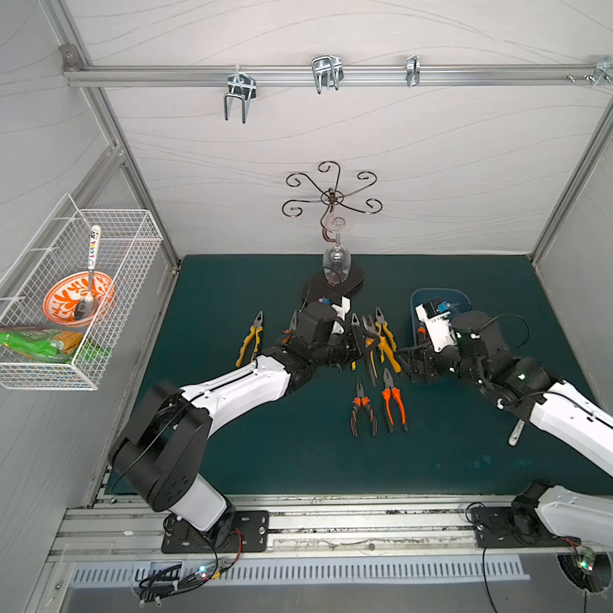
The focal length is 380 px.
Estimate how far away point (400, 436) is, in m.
0.886
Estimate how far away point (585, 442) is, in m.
0.485
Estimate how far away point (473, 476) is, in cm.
82.9
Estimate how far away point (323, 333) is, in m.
0.686
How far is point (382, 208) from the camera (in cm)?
89.5
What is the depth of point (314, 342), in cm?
67.9
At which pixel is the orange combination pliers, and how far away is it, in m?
(389, 390), 0.929 m
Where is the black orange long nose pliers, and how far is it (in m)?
(361, 400), 0.920 m
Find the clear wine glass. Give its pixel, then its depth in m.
(336, 263), 0.982 m
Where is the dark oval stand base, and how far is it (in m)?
(355, 275), 1.166 m
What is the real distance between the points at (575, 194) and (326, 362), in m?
0.865
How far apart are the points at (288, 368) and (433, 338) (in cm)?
26.4
